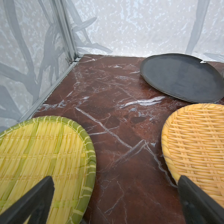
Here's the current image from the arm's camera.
Q1. Judging from the image, how far is the spot at pixel [64, 9] from the yellow woven at pixel [24, 164] in cm?
A1. The actual distance between the spot at pixel [64, 9] and the yellow woven at pixel [24, 164] is close to 40.8 cm.

Q2. Estimate the distance between the camera and the yellow woven at pixel [24, 164]. I need it in cm.
A2. The distance between the lens and the yellow woven at pixel [24, 164] is 17.5 cm.

Q3. Could you estimate how far the spot at pixel [59, 159] is from the camera in cm?
A3. From the lens, the spot at pixel [59, 159] is about 17.4 cm away.

Q4. How far off is the spot at pixel [14, 88] from whoever took this picture in cm?
A4. From the viewpoint of this photo, the spot at pixel [14, 88] is 29.8 cm away.

Q5. If I'm looking through this camera, how far away is the spot at pixel [136, 120] in cm?
A5. Relative to the camera, the spot at pixel [136, 120] sits at a depth of 22.7 cm.

Q6. From the camera, how far is the spot at pixel [26, 195] in cm?
A6. The spot at pixel [26, 195] has a depth from the camera of 7.5 cm.

Q7. how far away is the spot at pixel [64, 9] from the camera in this shot
I need it in cm.
A7. The camera sees the spot at pixel [64, 9] at a depth of 37.9 cm.

Q8. camera to the spot at pixel [108, 28] distance pls
I need it in cm.
A8. The estimated depth of the spot at pixel [108, 28] from the camera is 39.3 cm.

